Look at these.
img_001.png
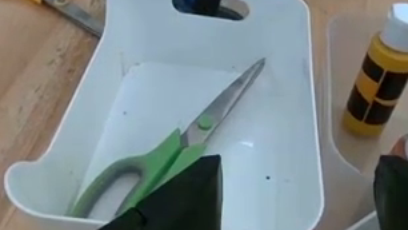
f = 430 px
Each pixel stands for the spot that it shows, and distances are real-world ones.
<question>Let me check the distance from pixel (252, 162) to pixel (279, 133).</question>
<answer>3.2 centimetres.</answer>
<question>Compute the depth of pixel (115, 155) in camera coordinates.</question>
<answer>29.1 centimetres.</answer>
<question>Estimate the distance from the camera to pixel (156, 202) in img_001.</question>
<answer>8.0 centimetres.</answer>
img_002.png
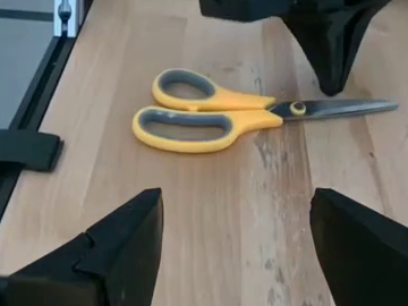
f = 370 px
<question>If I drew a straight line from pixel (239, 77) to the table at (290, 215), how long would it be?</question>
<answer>11.6 centimetres.</answer>
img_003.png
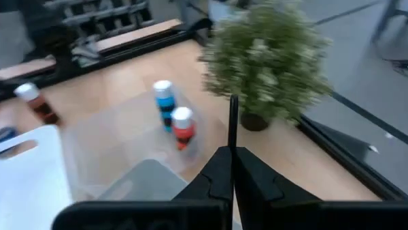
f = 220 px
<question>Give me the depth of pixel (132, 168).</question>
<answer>28.5 centimetres.</answer>
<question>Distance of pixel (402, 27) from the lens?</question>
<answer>238.7 centimetres.</answer>
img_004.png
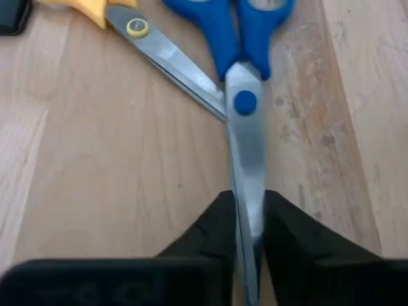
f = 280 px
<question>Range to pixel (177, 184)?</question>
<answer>10.6 centimetres.</answer>
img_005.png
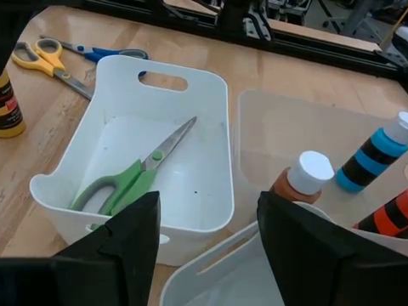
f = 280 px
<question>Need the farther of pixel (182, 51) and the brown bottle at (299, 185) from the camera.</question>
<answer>Pixel (182, 51).</answer>
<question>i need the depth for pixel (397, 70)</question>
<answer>58.0 centimetres.</answer>
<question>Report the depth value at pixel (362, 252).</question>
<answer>6.3 centimetres.</answer>
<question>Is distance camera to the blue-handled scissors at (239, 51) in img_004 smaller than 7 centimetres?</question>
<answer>No.</answer>
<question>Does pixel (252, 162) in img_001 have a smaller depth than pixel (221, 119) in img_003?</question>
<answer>Yes.</answer>
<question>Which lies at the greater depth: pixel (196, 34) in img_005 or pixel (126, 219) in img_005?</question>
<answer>Pixel (196, 34) in img_005.</answer>
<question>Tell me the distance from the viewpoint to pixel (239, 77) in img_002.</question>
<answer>27.8 centimetres.</answer>
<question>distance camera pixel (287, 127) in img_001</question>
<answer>30.5 centimetres.</answer>
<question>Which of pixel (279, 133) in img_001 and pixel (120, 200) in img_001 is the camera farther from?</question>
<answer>Pixel (279, 133) in img_001.</answer>
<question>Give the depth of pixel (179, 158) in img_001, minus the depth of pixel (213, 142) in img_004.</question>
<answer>16.7 centimetres.</answer>
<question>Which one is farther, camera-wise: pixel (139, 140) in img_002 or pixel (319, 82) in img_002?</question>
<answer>Pixel (319, 82) in img_002.</answer>
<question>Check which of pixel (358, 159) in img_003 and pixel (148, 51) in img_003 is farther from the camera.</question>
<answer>Pixel (148, 51) in img_003.</answer>
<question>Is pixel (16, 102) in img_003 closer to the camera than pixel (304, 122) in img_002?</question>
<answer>No.</answer>
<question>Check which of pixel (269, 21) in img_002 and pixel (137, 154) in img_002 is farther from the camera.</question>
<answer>Pixel (269, 21) in img_002.</answer>
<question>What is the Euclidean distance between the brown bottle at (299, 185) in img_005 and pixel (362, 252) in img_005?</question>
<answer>15.2 centimetres.</answer>
